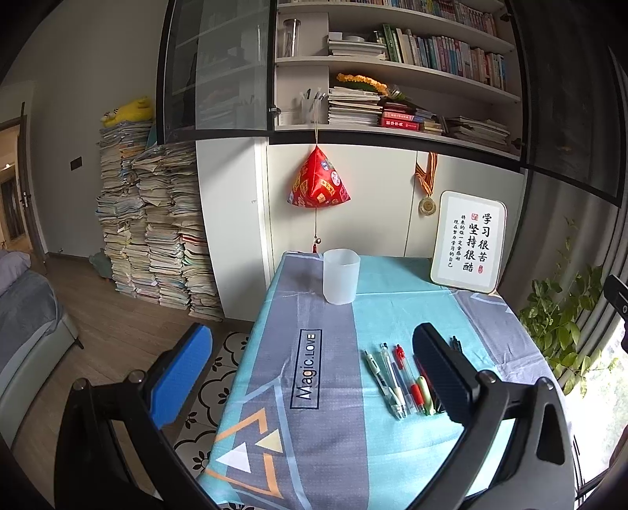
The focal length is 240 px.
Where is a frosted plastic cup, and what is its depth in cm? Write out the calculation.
Location: (341, 276)
Edges: (341, 248), (341, 305)
Span in the image = 305 - 248 = 57 px
True span: about 11.6 cm
Distance from the camera = focal length * true span / span in the image = 240 * 11.6 / 57 = 48.8 cm
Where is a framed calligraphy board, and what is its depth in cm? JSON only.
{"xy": [469, 241], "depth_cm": 51.4}
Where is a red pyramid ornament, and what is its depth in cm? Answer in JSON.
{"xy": [319, 182], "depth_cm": 67.2}
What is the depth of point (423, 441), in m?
0.219
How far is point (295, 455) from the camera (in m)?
0.216
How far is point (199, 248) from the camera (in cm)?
102.0
